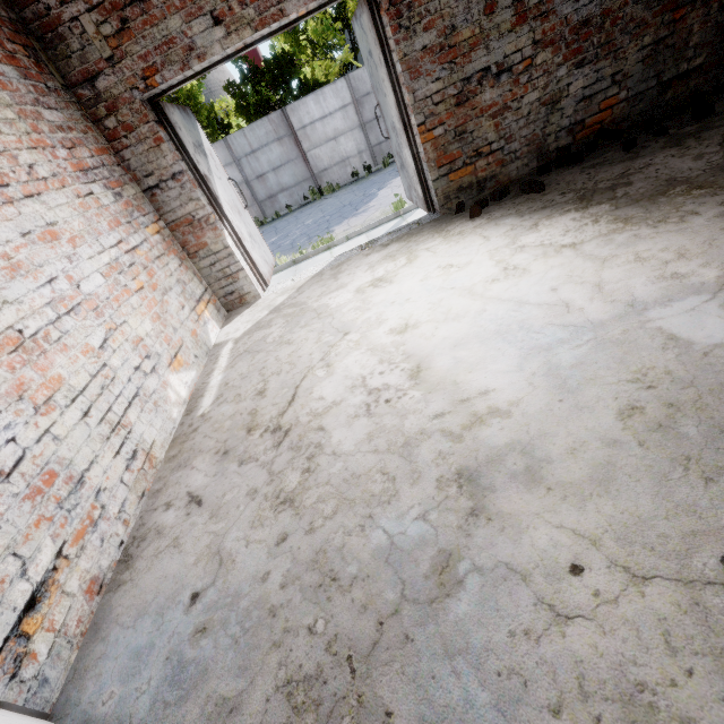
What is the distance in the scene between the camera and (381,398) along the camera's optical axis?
7.03ft

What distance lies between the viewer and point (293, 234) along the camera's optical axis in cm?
1283

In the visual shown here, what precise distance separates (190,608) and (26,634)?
24.8 inches

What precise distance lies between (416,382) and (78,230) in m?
2.71

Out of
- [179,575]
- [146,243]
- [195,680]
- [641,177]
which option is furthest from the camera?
[146,243]

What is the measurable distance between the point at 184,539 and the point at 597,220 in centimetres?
351

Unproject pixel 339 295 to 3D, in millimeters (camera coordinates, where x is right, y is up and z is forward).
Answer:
(-220, 661, 3617)

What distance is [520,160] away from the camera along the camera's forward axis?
4.09 m

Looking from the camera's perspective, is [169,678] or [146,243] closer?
[169,678]

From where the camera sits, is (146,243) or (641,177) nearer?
(641,177)

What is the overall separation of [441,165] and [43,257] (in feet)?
12.2

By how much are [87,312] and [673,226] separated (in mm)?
3900

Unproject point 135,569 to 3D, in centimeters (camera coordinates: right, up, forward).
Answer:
(-117, -107, 186)

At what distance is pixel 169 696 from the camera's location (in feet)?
4.33

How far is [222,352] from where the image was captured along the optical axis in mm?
3674

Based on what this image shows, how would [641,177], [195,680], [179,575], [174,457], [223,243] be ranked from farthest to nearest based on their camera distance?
[223,243]
[641,177]
[174,457]
[179,575]
[195,680]

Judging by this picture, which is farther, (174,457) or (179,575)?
(174,457)

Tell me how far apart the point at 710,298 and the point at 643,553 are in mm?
1397

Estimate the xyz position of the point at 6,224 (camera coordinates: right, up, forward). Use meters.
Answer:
(-2.09, 0.81, 2.13)

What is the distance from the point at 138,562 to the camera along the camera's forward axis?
1.89 m

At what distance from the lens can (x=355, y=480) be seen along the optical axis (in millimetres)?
1750

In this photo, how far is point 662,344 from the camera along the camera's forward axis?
65.6 inches

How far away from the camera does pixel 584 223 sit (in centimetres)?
282
